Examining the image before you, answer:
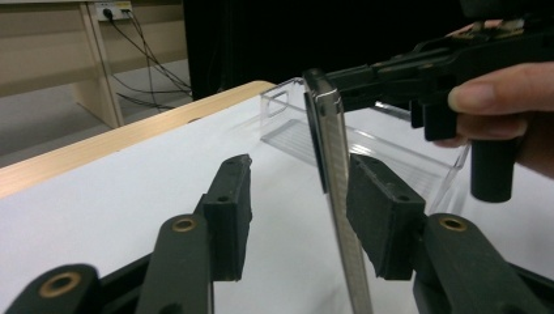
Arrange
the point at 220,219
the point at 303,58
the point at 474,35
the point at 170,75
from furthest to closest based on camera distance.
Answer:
the point at 170,75 > the point at 303,58 > the point at 474,35 > the point at 220,219

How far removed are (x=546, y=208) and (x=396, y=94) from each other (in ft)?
1.102

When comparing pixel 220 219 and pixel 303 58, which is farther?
pixel 303 58

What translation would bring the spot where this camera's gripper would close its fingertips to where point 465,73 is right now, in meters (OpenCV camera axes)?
(0.087, -0.050, 0.030)

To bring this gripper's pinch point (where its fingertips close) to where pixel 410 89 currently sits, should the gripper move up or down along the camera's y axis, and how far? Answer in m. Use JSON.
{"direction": "up", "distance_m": 0.044}

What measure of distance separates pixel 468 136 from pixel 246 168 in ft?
0.498

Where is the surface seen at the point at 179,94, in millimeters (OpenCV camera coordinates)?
(-688, -443, 2004)

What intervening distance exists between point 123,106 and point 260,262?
1.917 meters

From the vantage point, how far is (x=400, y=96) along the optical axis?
0.514 ft

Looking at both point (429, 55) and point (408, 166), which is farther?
point (408, 166)

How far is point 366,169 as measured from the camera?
0.289 feet

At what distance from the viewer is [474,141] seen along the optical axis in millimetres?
183

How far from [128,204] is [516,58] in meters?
0.340

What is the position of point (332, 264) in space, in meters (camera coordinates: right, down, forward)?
(0.052, 0.100, 0.263)

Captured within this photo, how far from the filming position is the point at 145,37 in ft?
5.024

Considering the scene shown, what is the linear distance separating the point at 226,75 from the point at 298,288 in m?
1.413

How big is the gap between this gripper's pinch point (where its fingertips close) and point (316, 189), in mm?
240

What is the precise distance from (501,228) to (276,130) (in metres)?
0.301

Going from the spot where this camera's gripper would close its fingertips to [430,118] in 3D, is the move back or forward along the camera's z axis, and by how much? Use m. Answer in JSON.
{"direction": "forward", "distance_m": 0.052}

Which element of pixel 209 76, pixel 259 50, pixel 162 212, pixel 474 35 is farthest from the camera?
pixel 209 76

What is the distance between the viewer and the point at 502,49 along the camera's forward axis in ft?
0.460

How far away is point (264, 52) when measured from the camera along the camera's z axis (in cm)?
143.5

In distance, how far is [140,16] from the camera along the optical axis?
4.808ft

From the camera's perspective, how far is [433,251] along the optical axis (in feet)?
0.201

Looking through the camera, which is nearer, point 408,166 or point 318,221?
point 318,221

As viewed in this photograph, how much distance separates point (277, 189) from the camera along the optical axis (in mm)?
344

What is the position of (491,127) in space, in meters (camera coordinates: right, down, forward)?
(0.125, -0.017, 0.163)
